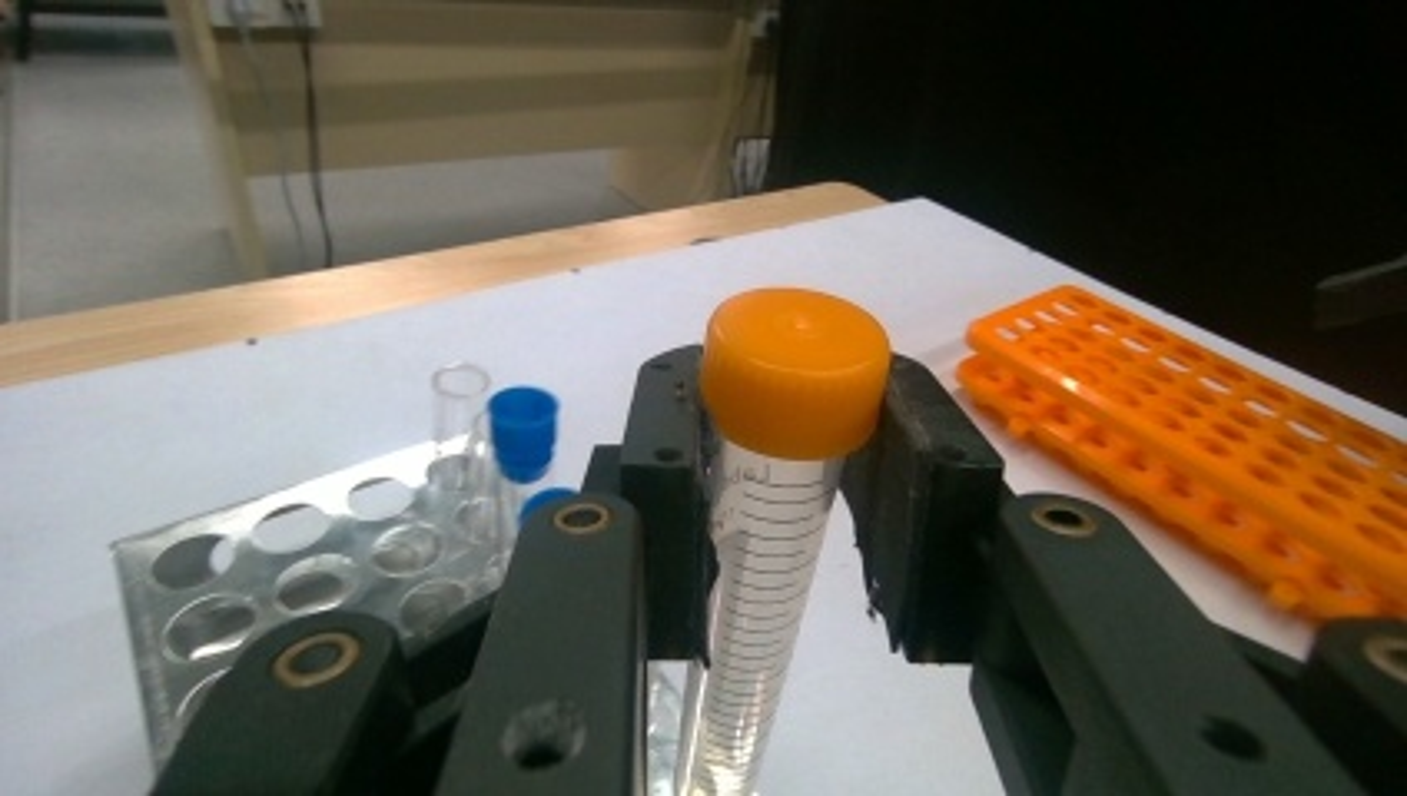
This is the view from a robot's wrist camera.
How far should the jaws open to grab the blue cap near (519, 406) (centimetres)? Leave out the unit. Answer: 1.3
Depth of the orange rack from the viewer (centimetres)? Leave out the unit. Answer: 33.2
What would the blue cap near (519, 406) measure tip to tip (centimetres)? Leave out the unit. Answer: 2.3
